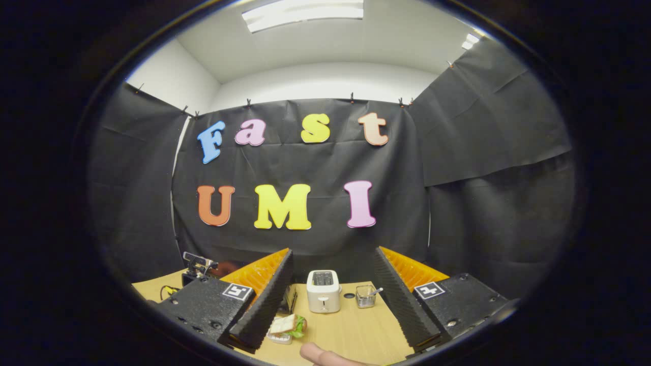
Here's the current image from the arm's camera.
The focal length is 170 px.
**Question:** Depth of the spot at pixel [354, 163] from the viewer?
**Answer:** Roughly 949 mm.

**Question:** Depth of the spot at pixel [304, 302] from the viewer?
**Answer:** That's 567 mm.

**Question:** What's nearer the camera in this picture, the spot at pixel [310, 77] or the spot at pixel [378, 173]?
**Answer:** That's the spot at pixel [378, 173].

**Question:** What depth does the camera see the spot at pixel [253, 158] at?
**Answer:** It's roughly 970 mm from the lens.

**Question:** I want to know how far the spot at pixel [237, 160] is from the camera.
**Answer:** 957 mm from the camera.

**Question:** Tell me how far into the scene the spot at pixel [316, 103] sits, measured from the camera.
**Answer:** Somewhere near 1014 mm.

